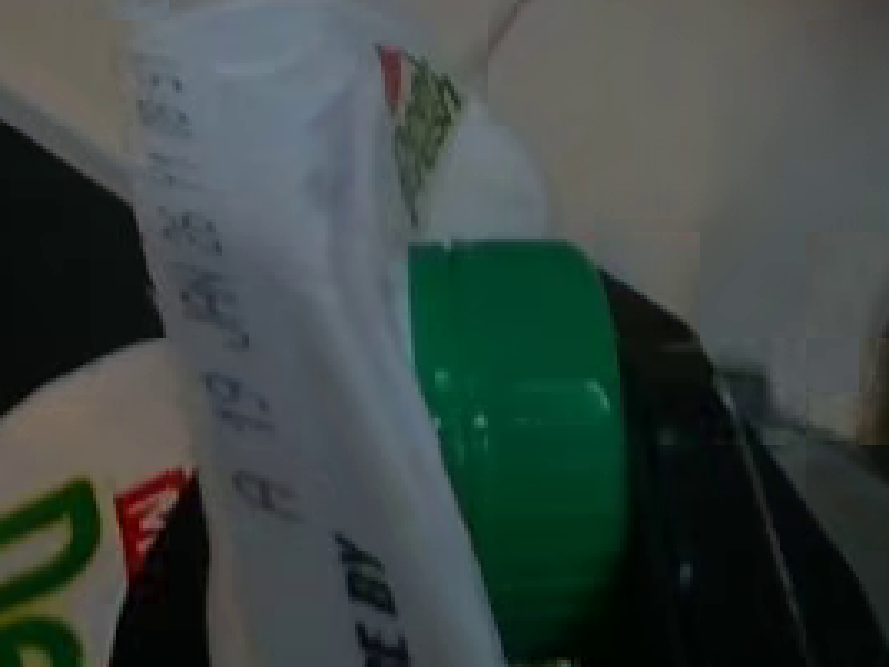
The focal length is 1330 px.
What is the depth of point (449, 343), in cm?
7.8
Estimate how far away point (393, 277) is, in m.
0.079
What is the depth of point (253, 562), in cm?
6.5
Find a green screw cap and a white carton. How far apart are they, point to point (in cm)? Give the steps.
Green screw cap: at (525, 426), depth ≈ 7.5 cm
White carton: at (300, 476), depth ≈ 6.7 cm
Gap across the image ≈ 1.2 cm
Depth gap = 7.5 - 6.7 = 0.8 cm
Distance = √(gap across the image² + depth gap²) = √(1.2² + 0.8²) = 1.4 cm
